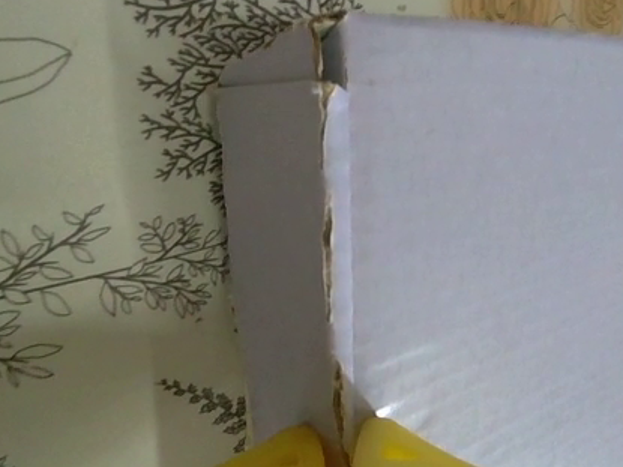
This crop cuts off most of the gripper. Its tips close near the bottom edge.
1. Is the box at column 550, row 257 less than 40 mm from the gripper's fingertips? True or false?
False.
